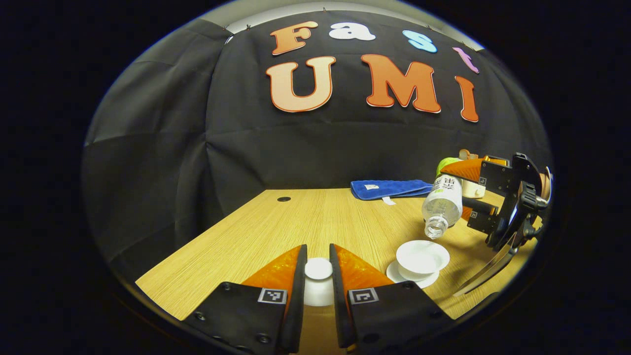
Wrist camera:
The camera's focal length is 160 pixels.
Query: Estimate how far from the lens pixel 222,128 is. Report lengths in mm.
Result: 642
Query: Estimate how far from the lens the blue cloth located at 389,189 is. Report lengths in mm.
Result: 633
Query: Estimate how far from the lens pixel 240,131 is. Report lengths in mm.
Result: 671
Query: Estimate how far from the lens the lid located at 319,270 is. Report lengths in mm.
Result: 104
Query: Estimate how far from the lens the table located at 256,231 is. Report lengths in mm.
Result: 394
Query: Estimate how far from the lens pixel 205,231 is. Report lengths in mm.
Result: 359
